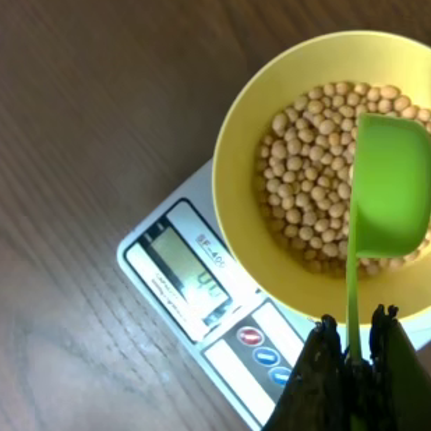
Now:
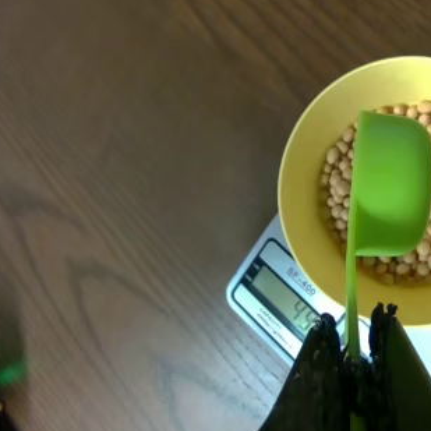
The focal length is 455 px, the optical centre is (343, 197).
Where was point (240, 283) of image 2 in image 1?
[137, 242]
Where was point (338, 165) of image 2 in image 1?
[283, 134]
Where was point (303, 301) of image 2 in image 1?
[209, 273]
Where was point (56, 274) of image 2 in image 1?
out of view
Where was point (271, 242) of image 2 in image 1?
[183, 202]
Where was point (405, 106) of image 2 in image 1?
[367, 86]
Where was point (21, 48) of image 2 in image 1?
out of view
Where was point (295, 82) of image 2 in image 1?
[241, 28]
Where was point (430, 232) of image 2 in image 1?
hidden
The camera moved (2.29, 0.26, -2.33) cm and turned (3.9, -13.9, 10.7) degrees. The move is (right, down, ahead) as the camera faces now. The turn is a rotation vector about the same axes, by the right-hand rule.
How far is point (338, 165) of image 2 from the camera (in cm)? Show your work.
Same point in image 1: (283, 134)
Lens distortion: small
With the camera's turn undone = (283, 134) rotated by (-3.9, 13.9, -10.7) degrees = (386, 167)
Parallax in x = 386 − 338 = 48 px
Pixels from centre = 386 − 343 = 43 px
Depth = (focal length × move right − pixels from centre × move ahead) / parallax = (455 × 2.29 − 43 × (-2.33)) / 48 = (1041.95 − (-100.19)) / 48 = 1142.14 / 48 = 23.8 cm
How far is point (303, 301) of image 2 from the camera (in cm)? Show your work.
Same point in image 1: (209, 273)
Lens distortion: small
With the camera's turn undone = (209, 273) rotated by (-3.9, 13.9, -10.7) degrees = (340, 315)
Parallax in x = 340 − 303 = 37 px
Pixels from centre = 340 − 343 = -3 px
Depth = (focal length × move right − pixels from centre × move ahead) / parallax = (455 × 2.29 − (-3) × (-2.33)) / 37 = (1041.95 − 6.99) / 37 = 1034.96 / 37 = 28.0 cm
